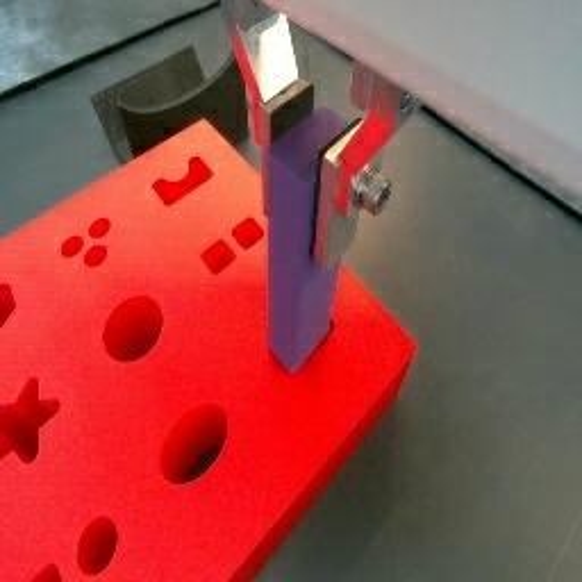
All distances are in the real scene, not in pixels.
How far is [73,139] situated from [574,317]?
0.481m

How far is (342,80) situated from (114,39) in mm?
301

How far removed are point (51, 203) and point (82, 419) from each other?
21.8 centimetres

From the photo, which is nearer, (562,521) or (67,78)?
(562,521)

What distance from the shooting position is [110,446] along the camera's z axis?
0.587ft

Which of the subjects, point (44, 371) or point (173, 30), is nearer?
point (44, 371)

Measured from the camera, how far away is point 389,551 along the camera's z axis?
200 mm

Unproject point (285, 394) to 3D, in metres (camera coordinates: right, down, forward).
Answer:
(0.001, 0.041, 0.192)

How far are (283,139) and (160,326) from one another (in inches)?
5.51

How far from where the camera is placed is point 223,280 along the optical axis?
8.92 inches

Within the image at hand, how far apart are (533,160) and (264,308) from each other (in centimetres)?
16.7

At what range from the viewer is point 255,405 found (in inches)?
7.44

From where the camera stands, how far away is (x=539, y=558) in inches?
7.78

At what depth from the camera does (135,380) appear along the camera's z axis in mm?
195

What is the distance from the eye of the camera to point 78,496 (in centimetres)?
16.8

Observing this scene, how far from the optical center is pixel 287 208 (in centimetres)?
13.2

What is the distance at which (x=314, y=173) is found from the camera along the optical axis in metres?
0.123

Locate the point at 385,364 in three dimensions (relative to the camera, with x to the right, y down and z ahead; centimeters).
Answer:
(5.7, 3.0, 20.0)

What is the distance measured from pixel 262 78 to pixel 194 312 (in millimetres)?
124

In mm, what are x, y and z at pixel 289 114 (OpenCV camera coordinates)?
(2, -49, 131)

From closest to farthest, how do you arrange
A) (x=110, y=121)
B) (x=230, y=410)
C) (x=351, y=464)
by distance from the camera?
(x=230, y=410) < (x=351, y=464) < (x=110, y=121)

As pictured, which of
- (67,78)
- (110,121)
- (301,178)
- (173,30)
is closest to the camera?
(301,178)

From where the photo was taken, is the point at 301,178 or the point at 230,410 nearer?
the point at 301,178
